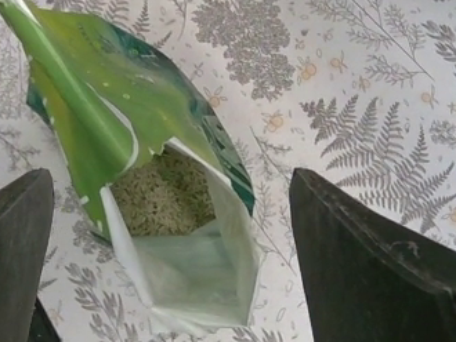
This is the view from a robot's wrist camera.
1. To drop the green bag at (140, 133) out of the shot soonest, which way should the camera pan, right or left?
[A] left
[B] right
[B] right
2. Would the green bag at (140, 133) mostly fit inside a crop of the image's right half?
[A] no
[B] yes
[A] no
